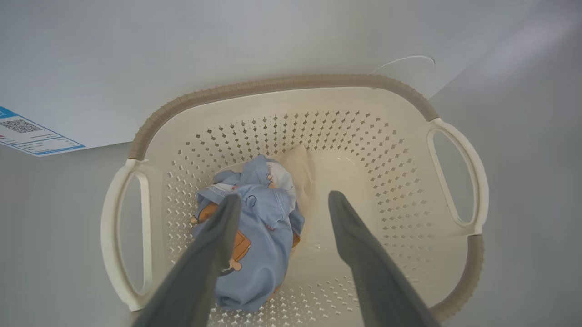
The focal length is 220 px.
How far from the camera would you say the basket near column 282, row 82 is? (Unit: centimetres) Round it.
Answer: 22
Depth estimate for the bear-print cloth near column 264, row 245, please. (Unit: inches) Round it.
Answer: 9
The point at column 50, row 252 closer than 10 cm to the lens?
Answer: No.
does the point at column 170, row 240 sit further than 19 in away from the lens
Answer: No.
